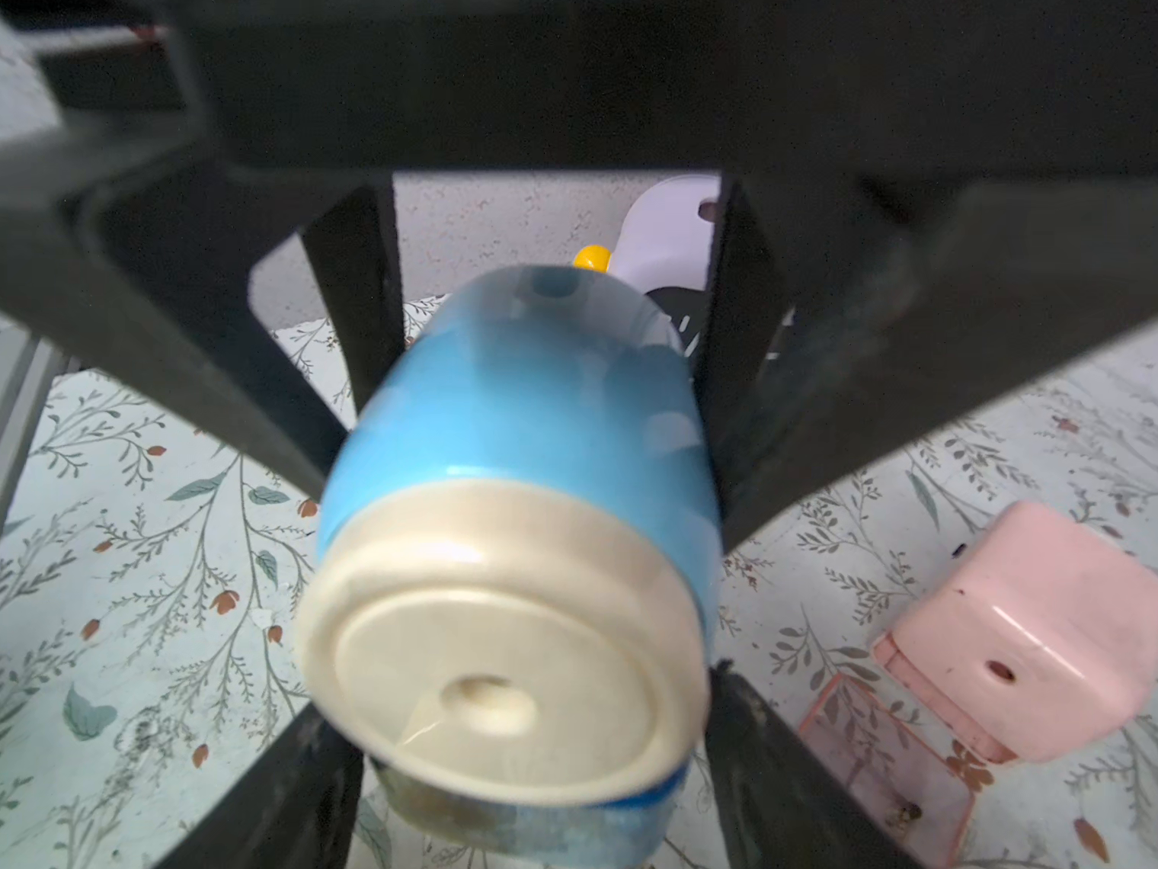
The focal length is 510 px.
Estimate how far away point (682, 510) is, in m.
0.061
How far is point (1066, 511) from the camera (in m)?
0.293
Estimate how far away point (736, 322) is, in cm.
8.7
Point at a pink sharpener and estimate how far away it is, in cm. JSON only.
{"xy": [1028, 650], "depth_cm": 16.4}
